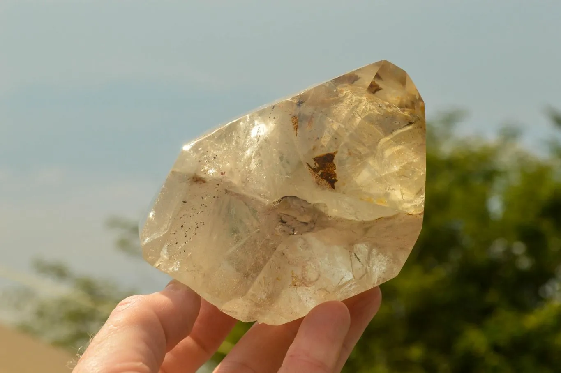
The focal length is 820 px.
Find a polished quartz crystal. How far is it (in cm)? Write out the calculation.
Pixel: (297, 199)
Opposite edges: (169, 274), (423, 121)
Apparent size = sqrt((423 - 169)^2 + (274 - 121)^2) = 297 px
Actual size: about 10.0 cm
Distance from the camera = focal length * actual size / apparent size = 820 * 10.0 / 297 = 27.6 cm
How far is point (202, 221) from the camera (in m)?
0.275
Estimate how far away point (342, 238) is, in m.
0.277
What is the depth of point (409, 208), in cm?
27.9
